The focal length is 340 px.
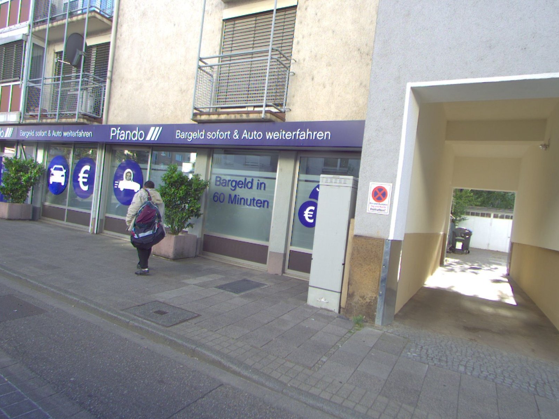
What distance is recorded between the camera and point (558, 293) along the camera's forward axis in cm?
572

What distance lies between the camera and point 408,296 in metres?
6.16

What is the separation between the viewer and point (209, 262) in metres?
7.55

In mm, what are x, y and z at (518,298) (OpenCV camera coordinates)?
(5480, 1965, 7703)

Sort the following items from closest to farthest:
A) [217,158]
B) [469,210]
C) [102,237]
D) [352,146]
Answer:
1. [352,146]
2. [217,158]
3. [102,237]
4. [469,210]

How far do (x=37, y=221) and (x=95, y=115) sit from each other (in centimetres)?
422

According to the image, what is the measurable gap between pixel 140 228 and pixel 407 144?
4312 millimetres

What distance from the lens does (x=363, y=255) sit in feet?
15.2

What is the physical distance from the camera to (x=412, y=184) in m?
4.91

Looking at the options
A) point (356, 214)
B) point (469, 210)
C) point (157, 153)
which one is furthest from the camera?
point (469, 210)

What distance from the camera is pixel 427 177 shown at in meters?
6.80

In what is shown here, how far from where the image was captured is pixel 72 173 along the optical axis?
10.7 metres

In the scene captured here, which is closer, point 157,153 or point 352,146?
point 352,146

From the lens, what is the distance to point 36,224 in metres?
10.7

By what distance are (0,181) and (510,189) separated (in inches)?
735

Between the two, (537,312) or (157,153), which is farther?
(157,153)

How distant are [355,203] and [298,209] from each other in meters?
2.17

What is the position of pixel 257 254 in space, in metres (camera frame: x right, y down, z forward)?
(-0.46, 0.91, 7.23)

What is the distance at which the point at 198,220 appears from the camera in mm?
8026

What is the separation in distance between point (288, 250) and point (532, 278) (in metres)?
6.19

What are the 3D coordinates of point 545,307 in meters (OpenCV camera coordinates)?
(5.15, 1.82, 6.50)

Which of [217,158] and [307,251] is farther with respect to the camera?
[217,158]

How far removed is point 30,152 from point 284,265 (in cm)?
1043
